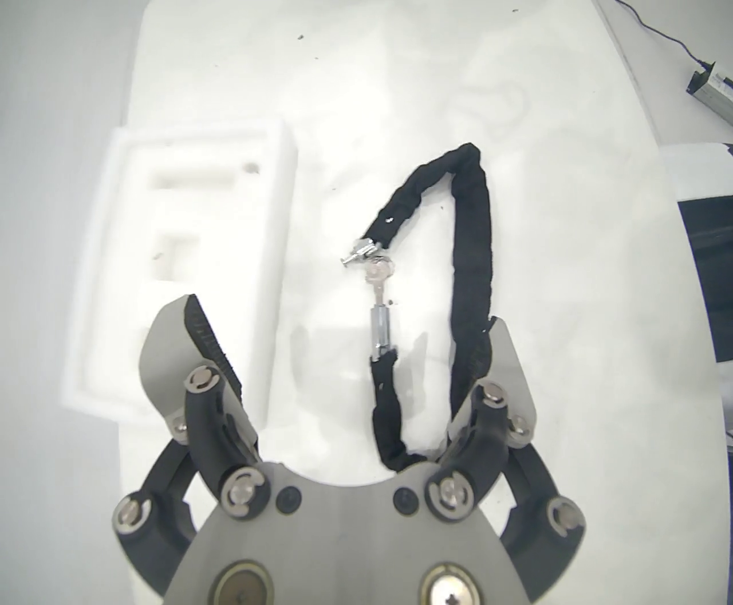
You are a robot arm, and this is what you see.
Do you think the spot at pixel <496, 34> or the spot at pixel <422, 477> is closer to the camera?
The spot at pixel <422, 477>
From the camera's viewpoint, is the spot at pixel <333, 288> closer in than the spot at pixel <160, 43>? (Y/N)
Y
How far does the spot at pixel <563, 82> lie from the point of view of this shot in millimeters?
Approximately 268 millimetres
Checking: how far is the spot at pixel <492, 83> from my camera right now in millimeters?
Approximately 279 millimetres
